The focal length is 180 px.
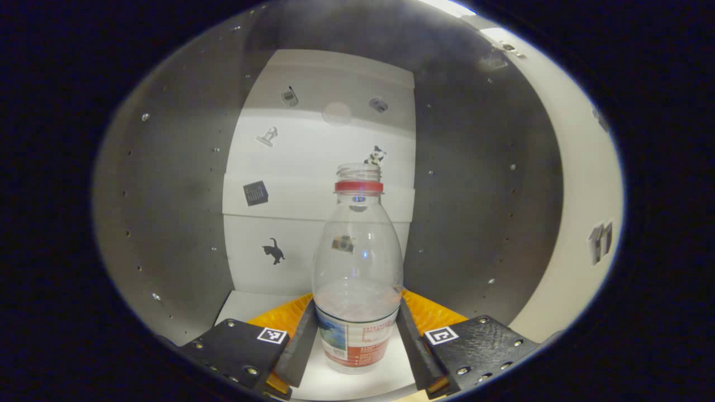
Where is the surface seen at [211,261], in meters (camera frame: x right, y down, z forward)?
(-0.229, 0.103, 0.201)

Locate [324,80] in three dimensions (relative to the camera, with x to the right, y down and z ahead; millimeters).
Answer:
(-72, -324, 311)

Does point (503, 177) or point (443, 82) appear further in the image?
point (443, 82)

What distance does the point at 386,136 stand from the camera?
36.0cm

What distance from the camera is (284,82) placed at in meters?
0.284

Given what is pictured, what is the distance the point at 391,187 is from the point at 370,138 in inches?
4.96

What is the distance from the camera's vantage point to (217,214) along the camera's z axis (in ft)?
0.781

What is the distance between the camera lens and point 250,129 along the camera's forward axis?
0.273 meters

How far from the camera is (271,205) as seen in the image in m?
0.299

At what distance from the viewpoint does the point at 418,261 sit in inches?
13.43

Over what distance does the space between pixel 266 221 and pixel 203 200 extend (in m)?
0.130

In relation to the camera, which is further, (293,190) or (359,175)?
(293,190)

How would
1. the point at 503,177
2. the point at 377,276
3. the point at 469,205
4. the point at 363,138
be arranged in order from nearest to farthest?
the point at 377,276
the point at 503,177
the point at 469,205
the point at 363,138

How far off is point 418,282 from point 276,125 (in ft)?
1.520

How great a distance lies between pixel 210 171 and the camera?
0.200 m

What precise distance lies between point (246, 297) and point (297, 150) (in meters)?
0.345

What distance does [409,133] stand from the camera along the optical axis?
0.373 metres
